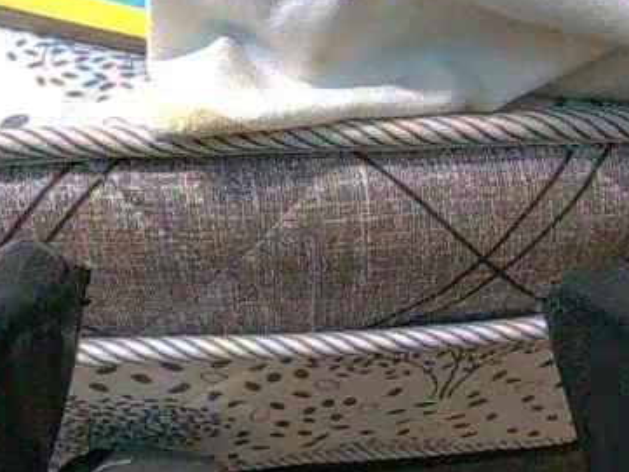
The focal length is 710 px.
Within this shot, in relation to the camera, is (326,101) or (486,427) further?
(486,427)

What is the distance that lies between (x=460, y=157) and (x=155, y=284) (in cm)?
10.0

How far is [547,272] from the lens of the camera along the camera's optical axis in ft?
0.81

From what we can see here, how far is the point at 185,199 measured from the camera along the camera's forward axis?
196 millimetres

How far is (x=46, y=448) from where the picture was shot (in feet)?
0.27

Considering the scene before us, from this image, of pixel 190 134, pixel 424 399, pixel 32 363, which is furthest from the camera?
pixel 424 399

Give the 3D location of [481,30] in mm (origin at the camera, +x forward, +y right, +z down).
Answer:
(186, 42, -52)

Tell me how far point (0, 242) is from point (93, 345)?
0.05m

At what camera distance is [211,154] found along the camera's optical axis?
0.19 meters

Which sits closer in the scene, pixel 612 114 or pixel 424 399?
pixel 612 114

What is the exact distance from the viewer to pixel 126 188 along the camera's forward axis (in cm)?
19.2

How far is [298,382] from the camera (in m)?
0.27

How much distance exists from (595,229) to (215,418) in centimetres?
16.1

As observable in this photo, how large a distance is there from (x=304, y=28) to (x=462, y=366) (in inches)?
6.11

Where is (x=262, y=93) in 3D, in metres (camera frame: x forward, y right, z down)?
(0.184, -0.014, -0.037)

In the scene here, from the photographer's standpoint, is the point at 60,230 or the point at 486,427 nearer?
the point at 60,230

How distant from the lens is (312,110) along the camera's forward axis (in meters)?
0.19

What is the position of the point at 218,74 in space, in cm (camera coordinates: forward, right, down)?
(18.0, -2.4, -4.1)

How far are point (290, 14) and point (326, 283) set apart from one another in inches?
3.22

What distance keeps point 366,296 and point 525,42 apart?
0.291 feet

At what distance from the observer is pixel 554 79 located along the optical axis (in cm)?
21.4

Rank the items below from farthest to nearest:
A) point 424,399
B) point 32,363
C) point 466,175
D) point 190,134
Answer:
point 424,399
point 466,175
point 190,134
point 32,363

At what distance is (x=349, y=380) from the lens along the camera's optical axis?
271mm
